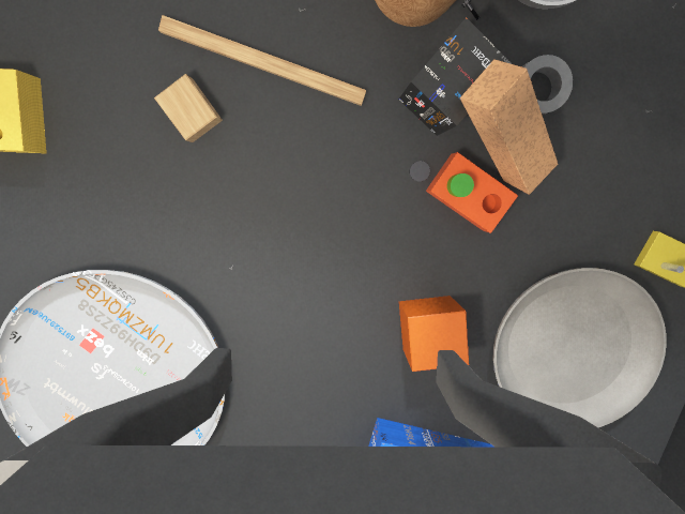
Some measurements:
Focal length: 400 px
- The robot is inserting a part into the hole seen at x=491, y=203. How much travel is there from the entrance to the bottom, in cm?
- 1.6 cm.
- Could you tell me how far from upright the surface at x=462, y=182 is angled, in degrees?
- 90°.
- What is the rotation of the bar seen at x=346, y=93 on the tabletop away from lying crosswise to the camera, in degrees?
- 19°.
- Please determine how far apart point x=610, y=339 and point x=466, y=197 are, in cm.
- 24.2 cm.
